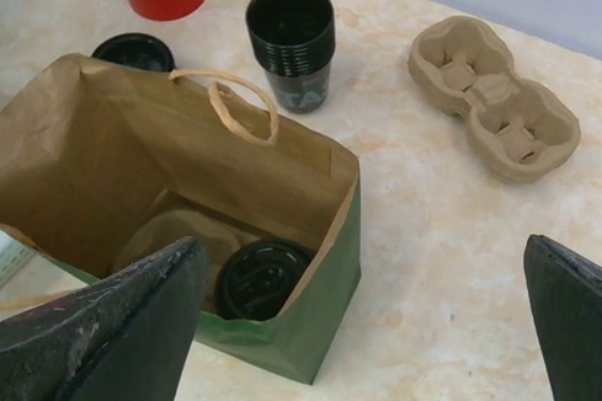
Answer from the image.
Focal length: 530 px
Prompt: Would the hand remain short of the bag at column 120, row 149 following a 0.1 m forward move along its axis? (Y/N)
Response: Y

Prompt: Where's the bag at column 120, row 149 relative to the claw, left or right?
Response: left

